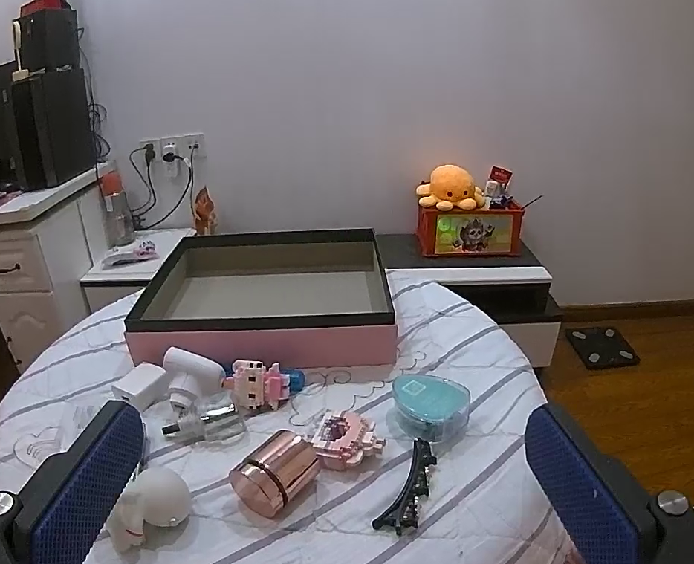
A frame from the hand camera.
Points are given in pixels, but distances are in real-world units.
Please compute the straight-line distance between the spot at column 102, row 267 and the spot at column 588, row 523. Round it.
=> Close to 1.55 metres.
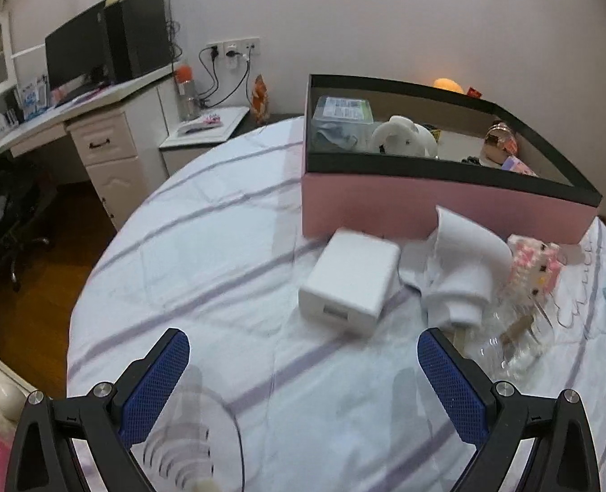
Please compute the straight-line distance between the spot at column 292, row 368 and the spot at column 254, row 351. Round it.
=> Close to 0.02 metres.
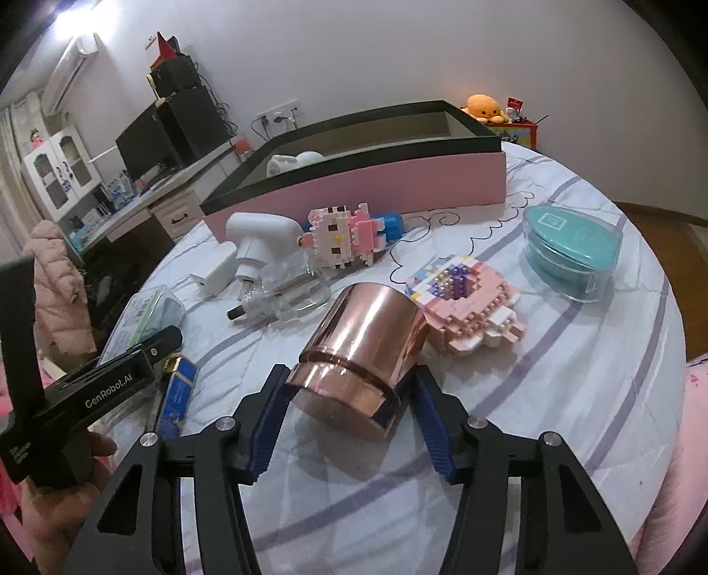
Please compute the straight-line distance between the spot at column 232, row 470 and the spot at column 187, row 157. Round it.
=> Close to 1.38 metres.
